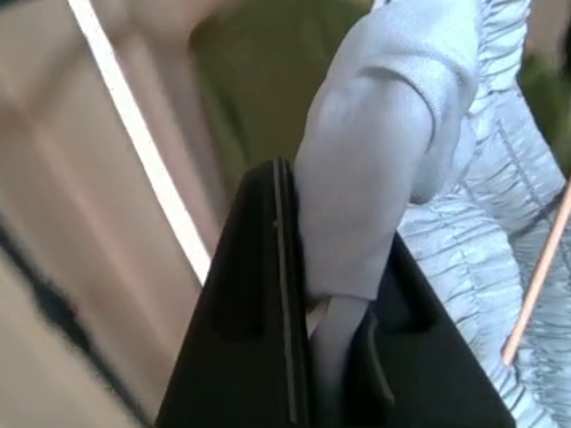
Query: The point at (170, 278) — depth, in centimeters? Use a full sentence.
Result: Measured from the camera, the point at (170, 278) is 83.3 cm away.
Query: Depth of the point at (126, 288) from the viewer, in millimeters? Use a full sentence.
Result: The range from the camera to the point at (126, 288) is 844 mm.
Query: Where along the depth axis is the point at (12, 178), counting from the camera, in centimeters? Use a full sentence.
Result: Looking through the camera, the point at (12, 178) is about 64.1 cm away.
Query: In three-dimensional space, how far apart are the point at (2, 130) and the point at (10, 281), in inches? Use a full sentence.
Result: The vector from the point at (2, 130) to the point at (10, 281) has a length of 10.2 in.
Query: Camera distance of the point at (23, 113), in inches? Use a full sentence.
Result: The estimated depth of the point at (23, 113) from the camera is 24.6 in.
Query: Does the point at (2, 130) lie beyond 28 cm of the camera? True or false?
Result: True.
